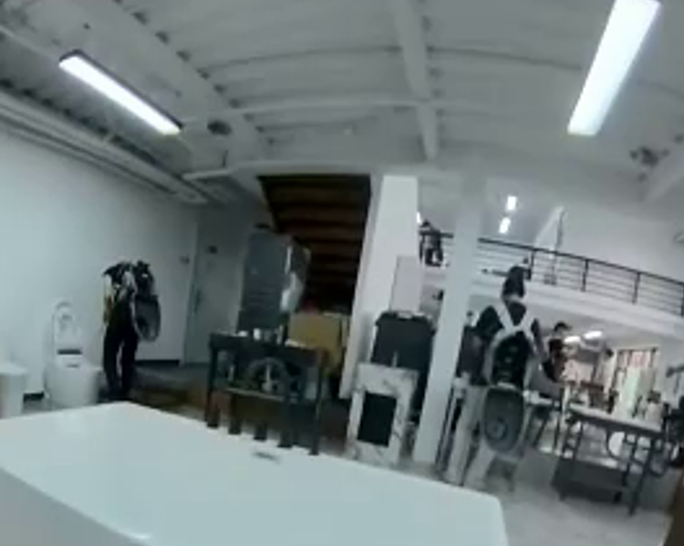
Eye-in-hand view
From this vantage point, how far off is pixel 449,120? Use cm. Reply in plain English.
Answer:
Measured from the camera, pixel 449,120 is 327.3 cm away.
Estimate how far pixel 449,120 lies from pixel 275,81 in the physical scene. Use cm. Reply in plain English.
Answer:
A string stretched from pixel 275,81 to pixel 449,120 would measure 135.9 cm.
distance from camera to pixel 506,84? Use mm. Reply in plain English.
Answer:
Along the camera's viewing axis, pixel 506,84 is 2657 mm out.
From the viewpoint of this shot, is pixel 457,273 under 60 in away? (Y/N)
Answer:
N.
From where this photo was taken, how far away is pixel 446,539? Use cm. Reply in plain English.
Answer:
Pixel 446,539 has a depth from the camera of 67.0 cm.
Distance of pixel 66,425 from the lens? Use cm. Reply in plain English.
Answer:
The depth of pixel 66,425 is 101.2 cm.
